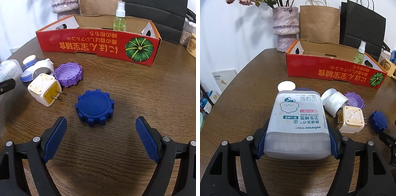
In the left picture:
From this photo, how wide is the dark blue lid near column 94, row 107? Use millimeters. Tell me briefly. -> Around 52mm, I'd say.
